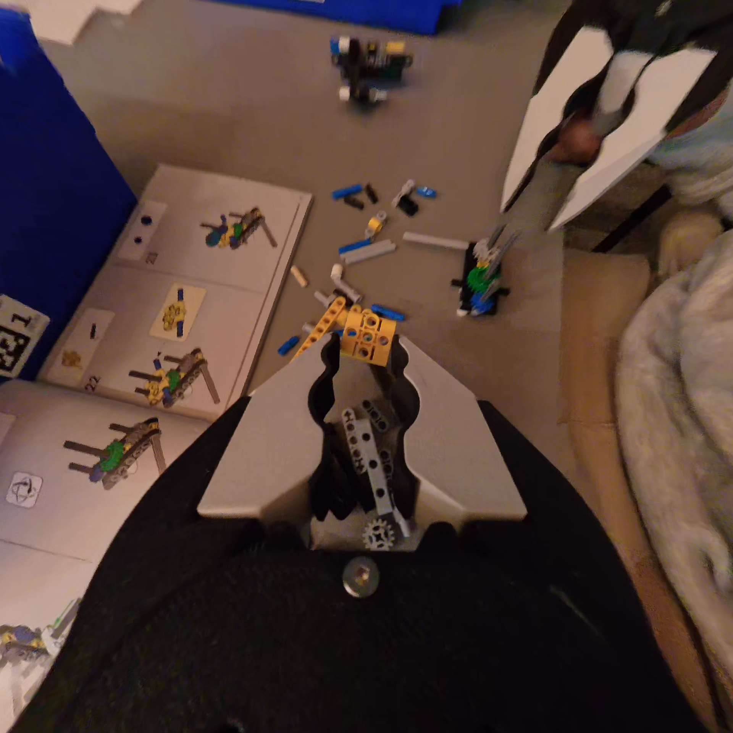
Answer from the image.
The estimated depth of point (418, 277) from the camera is 22.9 centimeters.
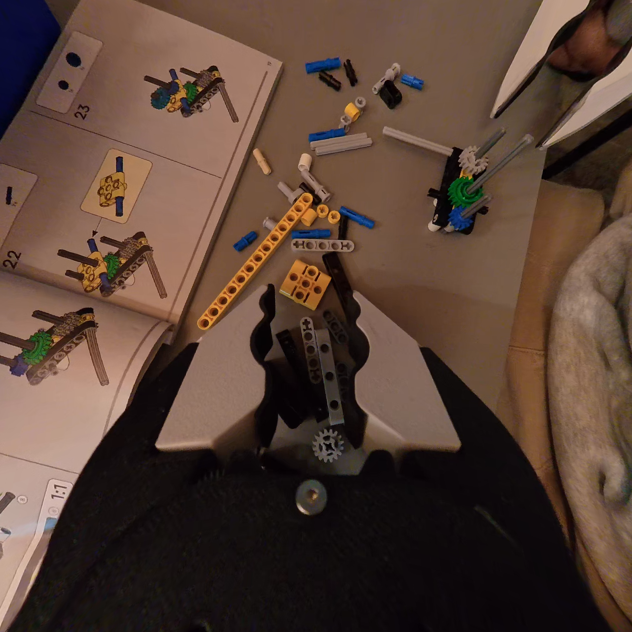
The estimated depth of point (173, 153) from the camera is 16.2 centimeters.
